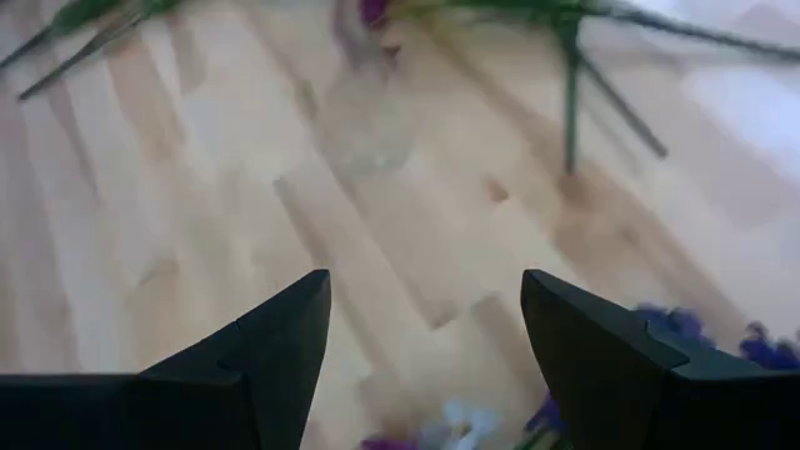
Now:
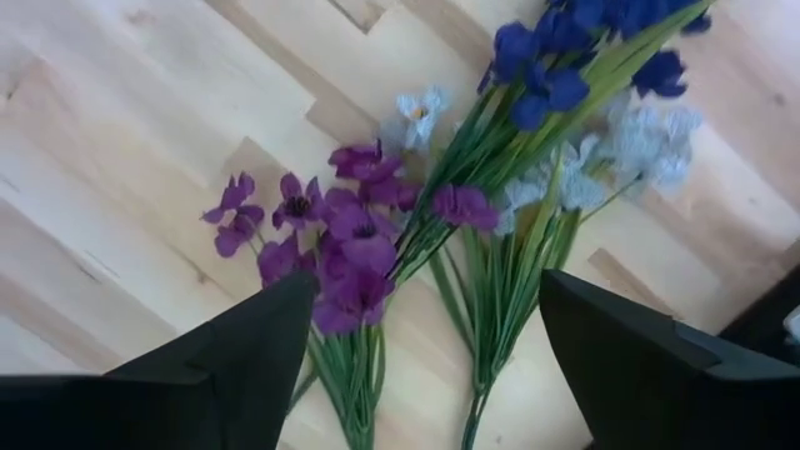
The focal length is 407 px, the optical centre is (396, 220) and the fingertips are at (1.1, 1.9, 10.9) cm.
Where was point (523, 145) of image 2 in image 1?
out of view
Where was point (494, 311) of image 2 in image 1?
out of view
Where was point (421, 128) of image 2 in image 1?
[460, 447]
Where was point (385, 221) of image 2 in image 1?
out of view
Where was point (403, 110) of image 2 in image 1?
[447, 417]
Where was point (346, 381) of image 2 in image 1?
out of view
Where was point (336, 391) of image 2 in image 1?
out of view
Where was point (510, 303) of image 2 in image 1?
out of view
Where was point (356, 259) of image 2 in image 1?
out of view
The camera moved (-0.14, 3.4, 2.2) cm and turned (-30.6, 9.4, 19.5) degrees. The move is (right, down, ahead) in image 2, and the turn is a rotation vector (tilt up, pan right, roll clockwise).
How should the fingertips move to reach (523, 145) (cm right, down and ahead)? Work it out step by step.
Same point in image 1: out of view, so can't triangulate
Estimated depth ≈ 19.9 cm
Right of the camera = (x - centre x) · depth / focal length = (523 - 396) · 19.9 / 407 = 6.2 cm
Down from the camera = (y - centre y) · depth / focal length = (145 - 220) · 19.9 / 407 = -3.7 cm
Offset = (right, down, depth) - fingertips = (6.2, -3.7, 19.9) - (1.1, 1.9, 10.9) = (5.1, -5.6, 9.0) cm
Is that point where the fingertips would close? no
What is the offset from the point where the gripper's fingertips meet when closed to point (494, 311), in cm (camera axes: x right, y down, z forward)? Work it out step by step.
Same point in image 1: out of view, so can't triangulate
Estimated depth ≈ 24.2 cm
Right of the camera = (x - centre x) · depth / focal length = (494 - 396) · 24.2 / 407 = 5.8 cm
Down from the camera = (y - centre y) · depth / focal length = (311 - 220) · 24.2 / 407 = 5.4 cm
Offset = (right, down, depth) - fingertips = (5.8, 5.4, 24.2) - (1.1, 1.9, 10.9) = (4.7, 3.5, 13.3) cm
Is that point where the fingertips would close? no
